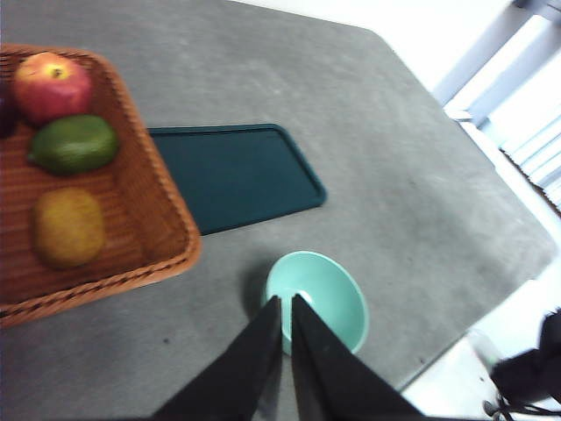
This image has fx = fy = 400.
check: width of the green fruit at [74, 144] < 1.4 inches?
No

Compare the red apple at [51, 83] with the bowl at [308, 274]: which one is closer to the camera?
red apple

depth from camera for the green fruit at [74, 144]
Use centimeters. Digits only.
38.5

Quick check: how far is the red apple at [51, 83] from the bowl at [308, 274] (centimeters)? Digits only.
33.2

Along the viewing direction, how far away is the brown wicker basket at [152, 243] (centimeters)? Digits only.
39.7

